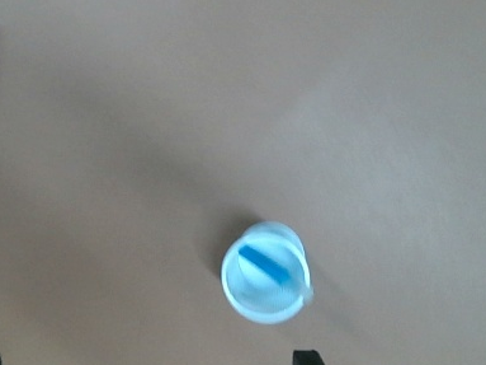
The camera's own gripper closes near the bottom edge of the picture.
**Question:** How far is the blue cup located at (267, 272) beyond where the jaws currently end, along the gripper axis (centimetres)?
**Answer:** 40.8

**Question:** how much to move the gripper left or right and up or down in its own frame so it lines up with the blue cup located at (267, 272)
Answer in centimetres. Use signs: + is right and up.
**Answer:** [+11.7, -9.8]

